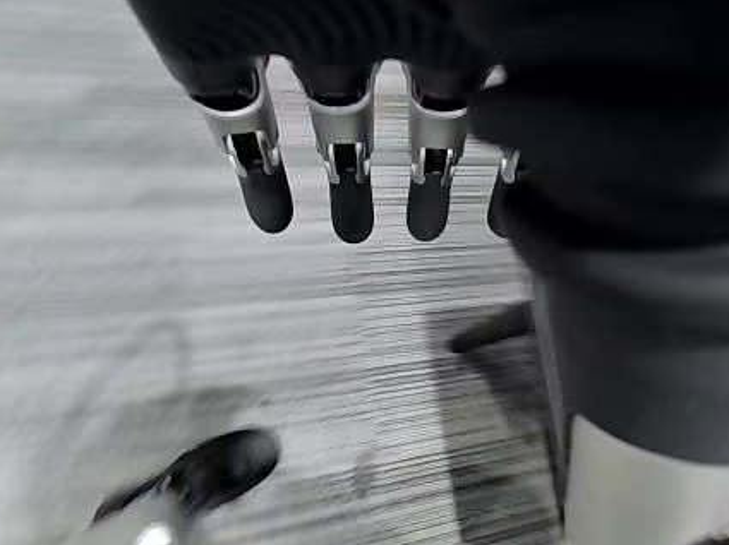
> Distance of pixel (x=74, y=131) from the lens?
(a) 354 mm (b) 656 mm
(b) 656 mm
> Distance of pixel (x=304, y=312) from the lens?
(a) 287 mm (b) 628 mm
(b) 628 mm
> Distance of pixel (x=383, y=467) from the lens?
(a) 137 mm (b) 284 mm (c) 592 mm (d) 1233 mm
(c) 592 mm
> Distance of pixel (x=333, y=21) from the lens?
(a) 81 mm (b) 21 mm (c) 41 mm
(a) 81 mm
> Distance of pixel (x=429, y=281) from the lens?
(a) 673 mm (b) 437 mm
(a) 673 mm
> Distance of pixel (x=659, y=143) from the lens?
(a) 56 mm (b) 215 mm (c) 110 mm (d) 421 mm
(a) 56 mm
